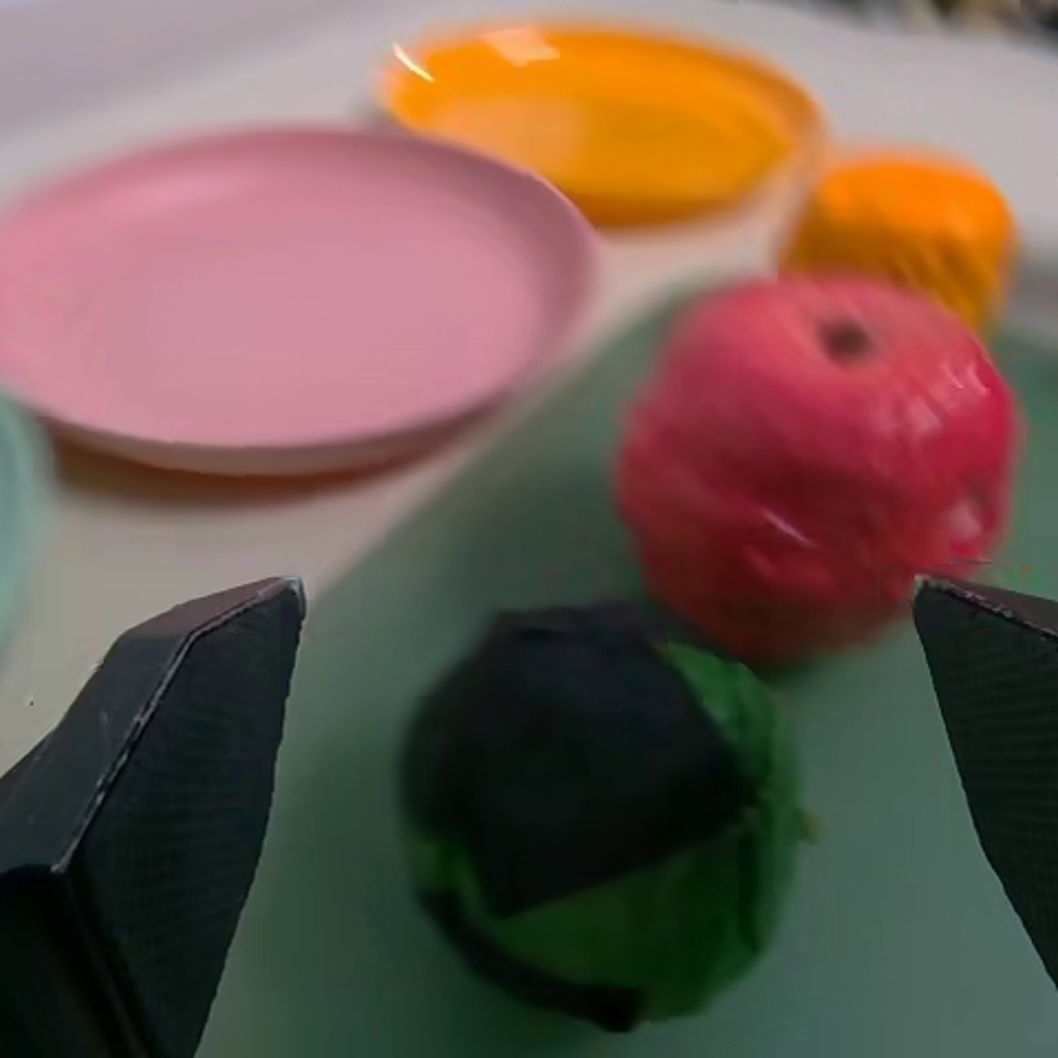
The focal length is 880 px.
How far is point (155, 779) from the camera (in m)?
0.07
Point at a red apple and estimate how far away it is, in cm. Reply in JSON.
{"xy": [823, 435], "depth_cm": 14.8}
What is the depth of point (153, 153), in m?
0.32
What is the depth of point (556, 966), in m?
0.11
